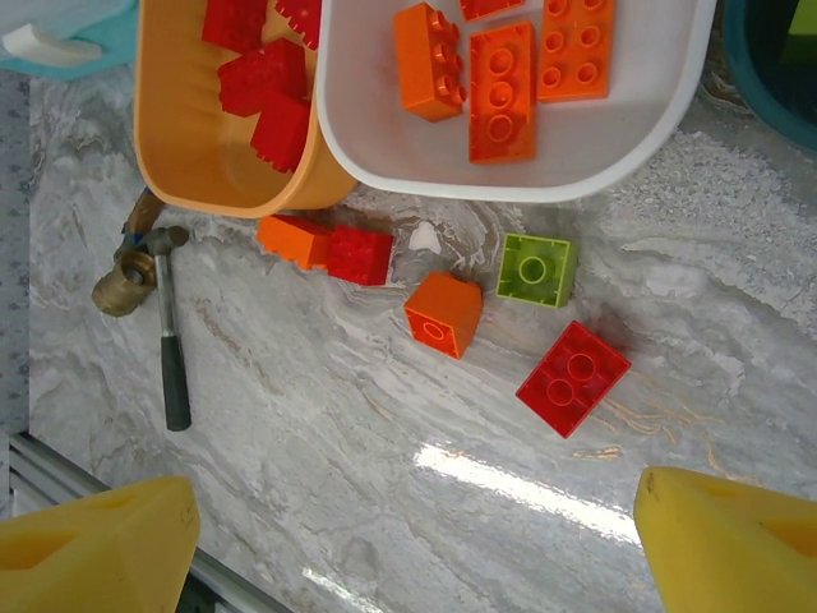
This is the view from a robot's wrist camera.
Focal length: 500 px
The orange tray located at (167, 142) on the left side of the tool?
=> yes
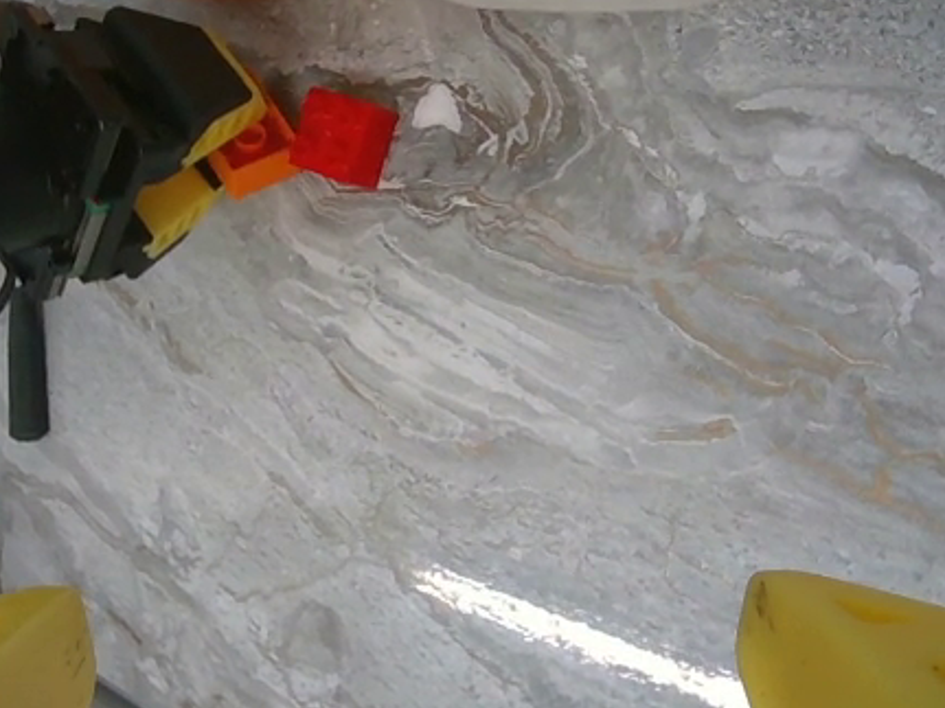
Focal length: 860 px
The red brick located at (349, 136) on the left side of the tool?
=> yes
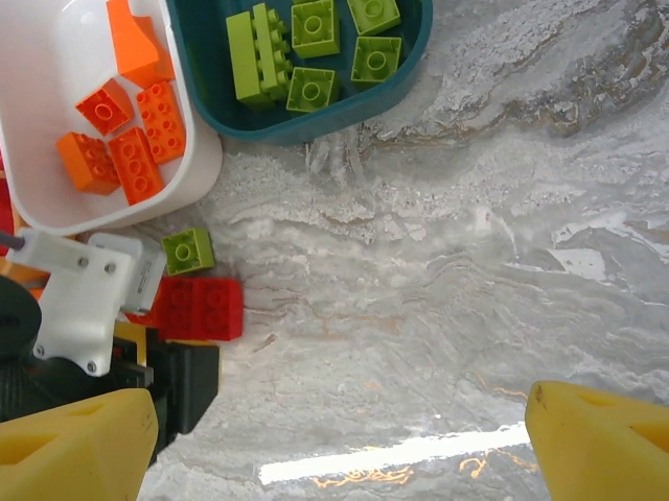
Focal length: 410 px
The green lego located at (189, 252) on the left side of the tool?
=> yes
